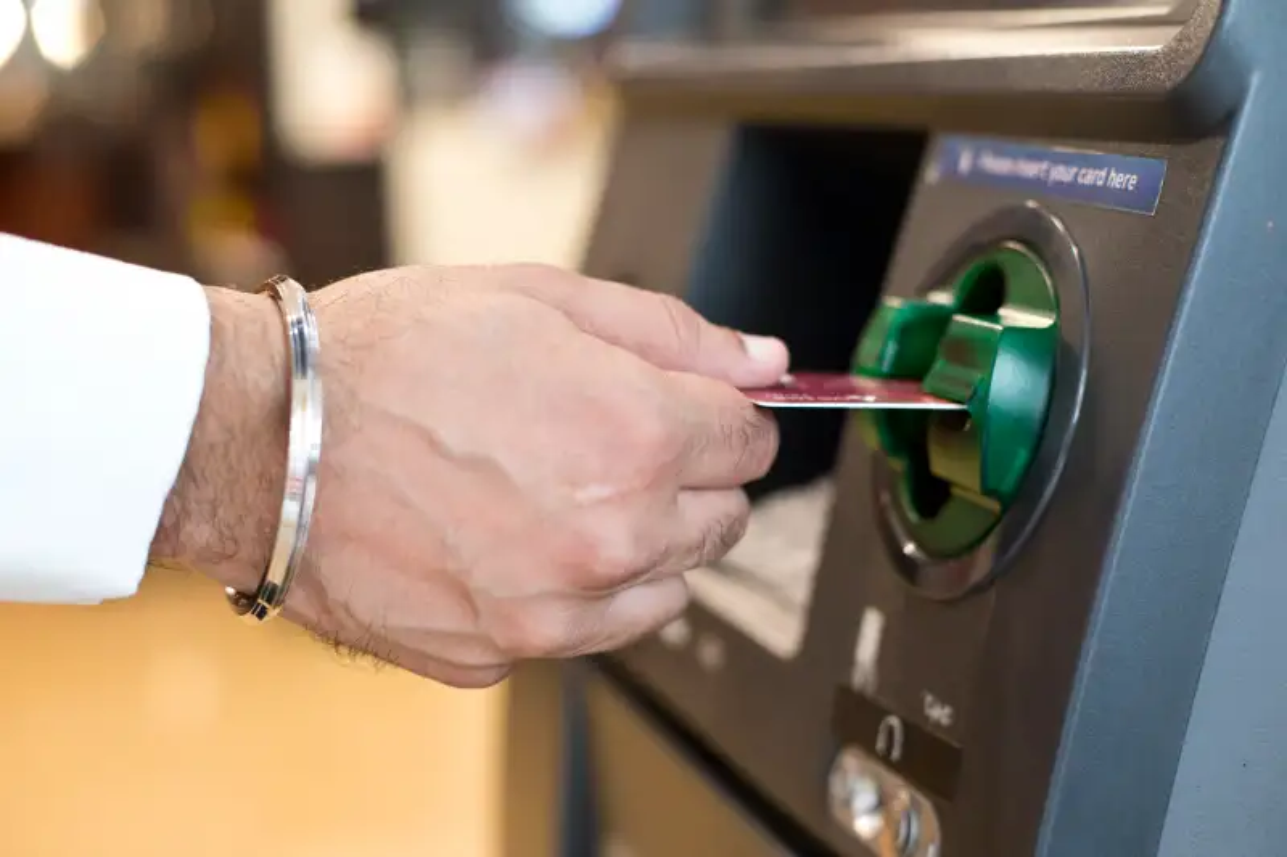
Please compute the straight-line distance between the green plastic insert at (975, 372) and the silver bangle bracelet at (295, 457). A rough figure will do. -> 6 in
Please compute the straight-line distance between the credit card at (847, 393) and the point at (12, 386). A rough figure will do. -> 7 in
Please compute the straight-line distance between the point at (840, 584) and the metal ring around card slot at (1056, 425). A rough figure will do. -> 3 in
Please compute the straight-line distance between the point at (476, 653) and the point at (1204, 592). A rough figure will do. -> 6 in
